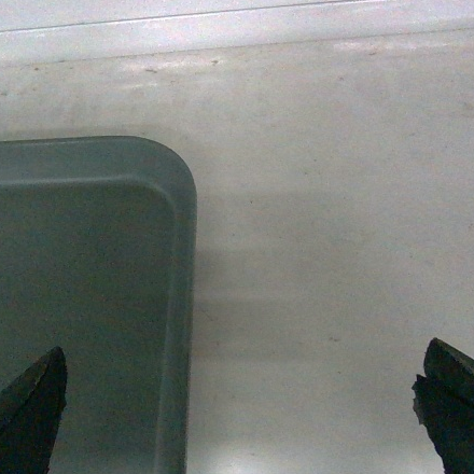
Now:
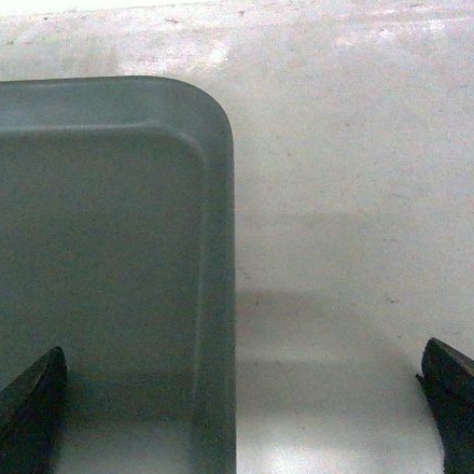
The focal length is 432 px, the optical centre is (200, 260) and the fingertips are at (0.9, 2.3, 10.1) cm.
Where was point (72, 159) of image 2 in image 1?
[57, 210]
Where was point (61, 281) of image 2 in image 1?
[48, 317]
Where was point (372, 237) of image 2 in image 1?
[324, 281]
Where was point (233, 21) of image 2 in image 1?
[206, 70]
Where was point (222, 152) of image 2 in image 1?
[188, 203]
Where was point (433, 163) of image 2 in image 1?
[381, 207]
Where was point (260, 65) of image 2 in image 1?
[230, 114]
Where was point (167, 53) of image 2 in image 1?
[146, 103]
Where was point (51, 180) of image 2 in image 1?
[38, 229]
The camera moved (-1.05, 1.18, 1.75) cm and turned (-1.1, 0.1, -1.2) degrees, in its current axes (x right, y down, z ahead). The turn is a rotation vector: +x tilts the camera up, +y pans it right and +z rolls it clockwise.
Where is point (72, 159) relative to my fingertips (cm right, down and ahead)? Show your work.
Match in image 1: (57, 210)
Lens distortion: small
With the camera's turn undone = (57, 210) rotated by (1.1, -0.1, 1.2) degrees = (57, 199)
Parallax in y = 199 − 159 = 40 px
Pixels from centre = 199 − 260 = -61 px
Depth = (focal length × move down − pixels from centre × move ahead) ÷ parallax = (432 × 1.18 − (-61) × 1.75) ÷ 40 = (509.76 − (-106.75)) ÷ 40 = 616.51 ÷ 40 = 15.4 cm
Right of the camera = (x − centre x) × depth ÷ focal length = (72 − 200) × 15.4 ÷ 432 = -4.6 cm
Down from the camera = (y − centre y) × depth ÷ focal length = (159 − 260) × 15.4 ÷ 432 = -3.6 cm
Offset = (right, down, depth) − fingertips = (-4.6, -3.6, 15.4) − (0.9, 2.3, 10.1) = (-5.5, -5.9, 5.3) cm
If I closed now, would that point be between the fingertips? no
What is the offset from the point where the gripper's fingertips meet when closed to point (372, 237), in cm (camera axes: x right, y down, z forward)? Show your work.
Match in image 1: (324, 281)
Lens distortion: small
With the camera's turn undone = (324, 281) rotated by (1.1, -0.1, 1.2) degrees = (323, 275)
Parallax in x = 323 − 372 = -49 px
Pixels from centre = 323 − 200 = 123 px
Depth = (focal length × move right − pixels from centre × move ahead) ÷ parallax = (432 × (-1.05) − 123 × 1.75) ÷ (-49) = (-453.6 − 215.25) ÷ (-49) = -668.85 ÷ (-49) = 13.7 cm
Right of the camera = (x − centre x) × depth ÷ focal length = (372 − 200) × 13.7 ÷ 432 = 5.5 cm
Down from the camera = (y − centre y) × depth ÷ focal length = (237 − 260) × 13.7 ÷ 432 = -0.7 cm
Offset = (right, down, depth) − fingertips = (5.5, -0.7, 13.7) − (0.9, 2.3, 10.1) = (4.6, -3.0, 3.6) cm
If I closed now, would that point be between the fingertips? no
